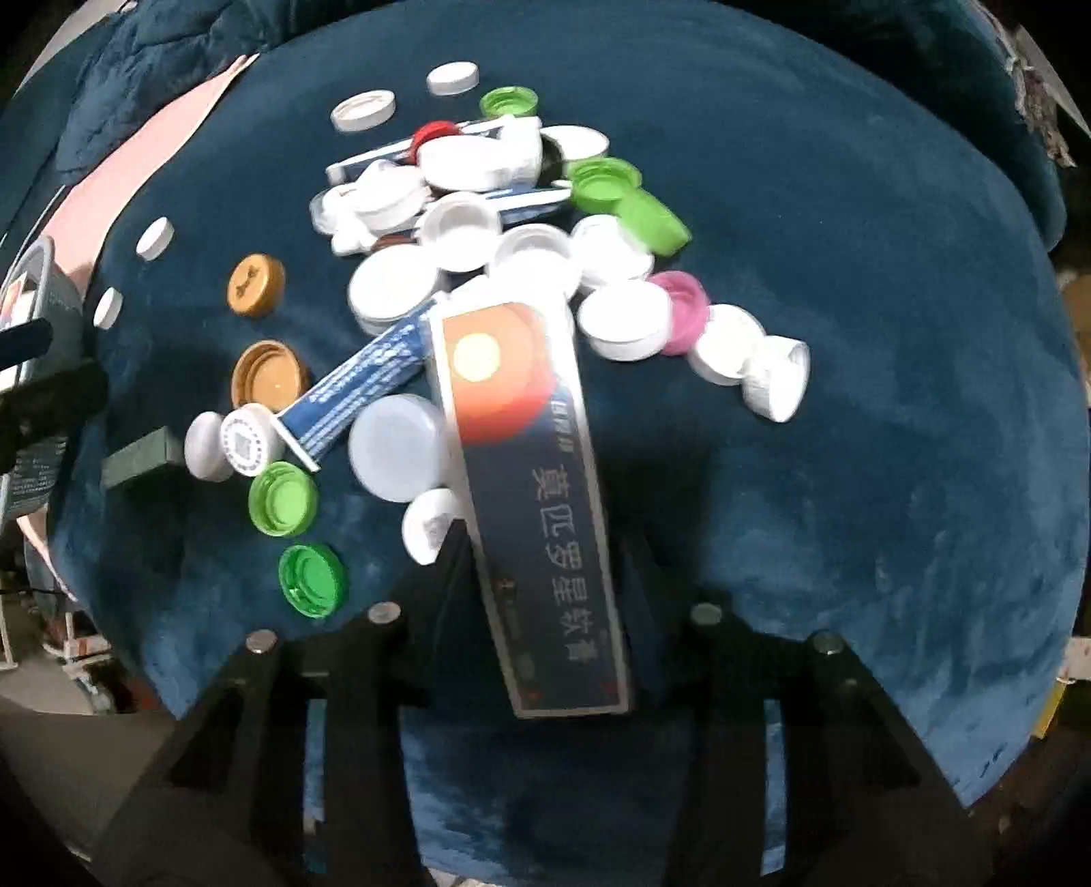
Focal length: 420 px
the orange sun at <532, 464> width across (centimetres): 3.5
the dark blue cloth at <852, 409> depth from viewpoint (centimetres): 14.3
